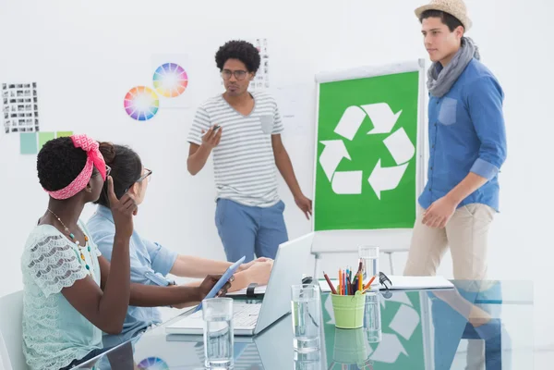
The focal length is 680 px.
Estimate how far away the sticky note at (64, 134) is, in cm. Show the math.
Endpoints: (56, 134), (73, 133)
Physical span ≈ 9.9 cm
Apparent span = √((73 - 56)² + (134 - 133)²) = 17 px
Depth = focal length × physical span / apparent span = 680 × 9.9 / 17 = 396.0 cm
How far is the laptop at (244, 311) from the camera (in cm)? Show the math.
Endpoints: (173, 334), (314, 234)
Physical span ≈ 40.6 cm
Apparent span = √((314 - 173)² + (334 - 234)²) = 173 px
Depth = focal length × physical span / apparent span = 680 × 40.6 / 173 = 159.6 cm
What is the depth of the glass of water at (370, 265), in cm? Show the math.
Endpoints: (373, 246), (372, 289)
Physical span ≈ 12.4 cm
Apparent span = √((373 - 372)² + (289 - 246)²) = 43 px
Depth = focal length × physical span / apparent span = 680 × 12.4 / 43 = 196.1 cm
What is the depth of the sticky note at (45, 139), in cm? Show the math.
Endpoints: (39, 131), (39, 149)
Physical span ≈ 10.4 cm
Apparent span = 149 - 131 = 18 px
Depth = focal length × physical span / apparent span = 680 × 10.4 / 18 = 392.9 cm
